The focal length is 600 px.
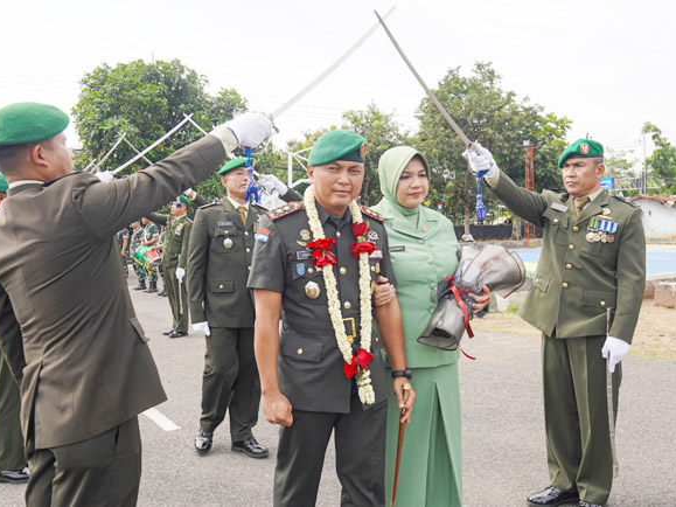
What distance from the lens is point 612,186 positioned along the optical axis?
46569mm

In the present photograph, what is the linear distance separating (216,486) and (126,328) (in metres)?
1.96

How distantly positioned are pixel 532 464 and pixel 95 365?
3036mm

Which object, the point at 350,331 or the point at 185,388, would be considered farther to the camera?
the point at 185,388

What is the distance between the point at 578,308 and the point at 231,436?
2.58m

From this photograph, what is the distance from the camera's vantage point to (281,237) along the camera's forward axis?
249 centimetres

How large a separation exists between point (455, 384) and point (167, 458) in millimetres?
2308

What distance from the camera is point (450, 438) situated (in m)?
2.89

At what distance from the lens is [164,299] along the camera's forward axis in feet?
44.8

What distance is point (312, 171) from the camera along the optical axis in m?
2.64

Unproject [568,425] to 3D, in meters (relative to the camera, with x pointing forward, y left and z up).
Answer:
(3.54, -1.37, -1.03)

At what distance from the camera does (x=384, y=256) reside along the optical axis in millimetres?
2720

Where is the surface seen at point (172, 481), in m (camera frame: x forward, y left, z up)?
(3.83, 1.06, -1.46)

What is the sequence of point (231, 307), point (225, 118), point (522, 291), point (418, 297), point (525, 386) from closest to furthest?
point (418, 297)
point (231, 307)
point (525, 386)
point (522, 291)
point (225, 118)

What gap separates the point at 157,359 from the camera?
7.44 metres

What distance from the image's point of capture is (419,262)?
9.60ft

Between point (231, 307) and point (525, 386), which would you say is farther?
point (525, 386)

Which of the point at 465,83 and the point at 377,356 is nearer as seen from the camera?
the point at 377,356

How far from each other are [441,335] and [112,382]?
1.47 metres

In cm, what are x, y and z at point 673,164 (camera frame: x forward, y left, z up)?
(6118, -3464, 923)

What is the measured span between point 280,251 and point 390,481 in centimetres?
125

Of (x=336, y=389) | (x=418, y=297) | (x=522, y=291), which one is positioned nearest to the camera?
(x=336, y=389)

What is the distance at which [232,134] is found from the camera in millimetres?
2365
